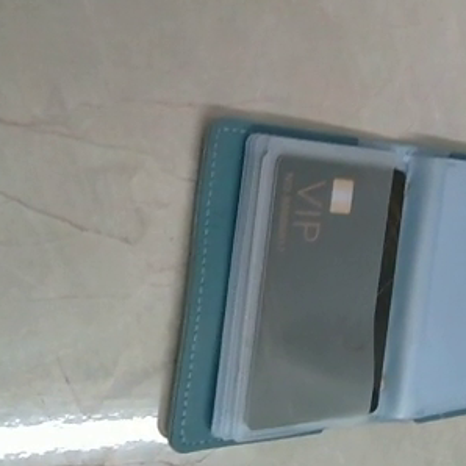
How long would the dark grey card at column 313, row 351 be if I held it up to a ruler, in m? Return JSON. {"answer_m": 0.086}
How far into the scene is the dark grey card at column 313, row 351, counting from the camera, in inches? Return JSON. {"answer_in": 7.9}
